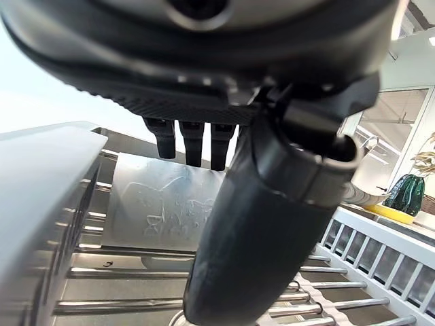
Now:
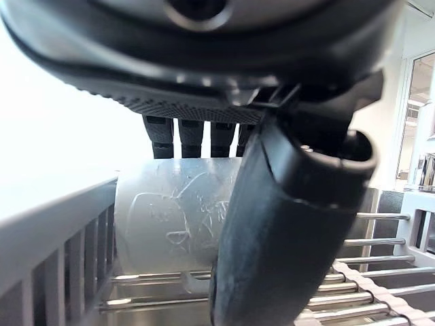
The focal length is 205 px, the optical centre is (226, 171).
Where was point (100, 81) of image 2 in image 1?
on the gripper
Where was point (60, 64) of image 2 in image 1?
on the gripper
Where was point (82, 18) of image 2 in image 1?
on the gripper
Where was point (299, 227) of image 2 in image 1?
on the gripper
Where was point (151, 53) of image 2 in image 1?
on the gripper
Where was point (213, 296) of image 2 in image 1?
on the gripper
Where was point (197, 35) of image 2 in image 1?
on the gripper
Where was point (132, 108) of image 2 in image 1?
on the gripper
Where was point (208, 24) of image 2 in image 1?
on the gripper
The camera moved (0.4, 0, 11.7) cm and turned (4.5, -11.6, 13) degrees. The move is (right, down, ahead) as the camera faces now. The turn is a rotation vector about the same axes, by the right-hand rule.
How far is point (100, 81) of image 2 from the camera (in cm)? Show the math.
In image 1: it moves with the camera, so can't triangulate
Estimated depth ~ 5.2 cm
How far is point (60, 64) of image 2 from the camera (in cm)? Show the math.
In image 1: it moves with the camera, so can't triangulate
Estimated depth ~ 4.8 cm
